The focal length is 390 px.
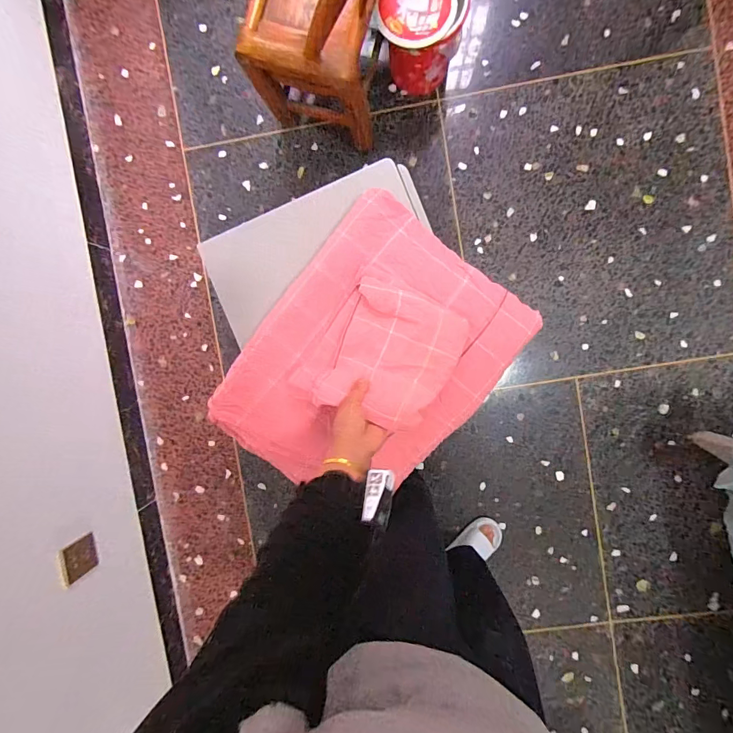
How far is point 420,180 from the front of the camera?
110.4 cm

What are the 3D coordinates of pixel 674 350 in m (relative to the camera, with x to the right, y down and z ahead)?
(0.858, -0.044, 1.072)

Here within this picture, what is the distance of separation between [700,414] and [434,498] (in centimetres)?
77.6

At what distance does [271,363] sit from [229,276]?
0.181m

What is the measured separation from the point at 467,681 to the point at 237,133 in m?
1.317

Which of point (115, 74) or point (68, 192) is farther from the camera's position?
point (115, 74)

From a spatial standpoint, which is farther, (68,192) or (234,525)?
(234,525)

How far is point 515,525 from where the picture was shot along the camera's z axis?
112.9cm

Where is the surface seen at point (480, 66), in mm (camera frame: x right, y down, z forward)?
(312, -821, 1055)

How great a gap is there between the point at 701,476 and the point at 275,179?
4.823ft

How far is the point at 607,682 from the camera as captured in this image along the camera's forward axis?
3.728ft

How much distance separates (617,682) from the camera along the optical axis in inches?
44.59

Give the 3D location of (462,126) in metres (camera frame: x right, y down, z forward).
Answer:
(0.267, -0.668, 1.076)

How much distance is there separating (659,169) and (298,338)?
1.093m

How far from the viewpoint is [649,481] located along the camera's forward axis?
3.603 feet

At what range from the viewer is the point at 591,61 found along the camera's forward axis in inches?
40.55

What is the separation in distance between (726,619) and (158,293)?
188.8cm

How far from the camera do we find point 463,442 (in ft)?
3.712

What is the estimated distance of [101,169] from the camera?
1.128 meters

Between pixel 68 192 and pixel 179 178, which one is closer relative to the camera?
pixel 68 192

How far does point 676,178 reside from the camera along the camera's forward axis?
1032mm
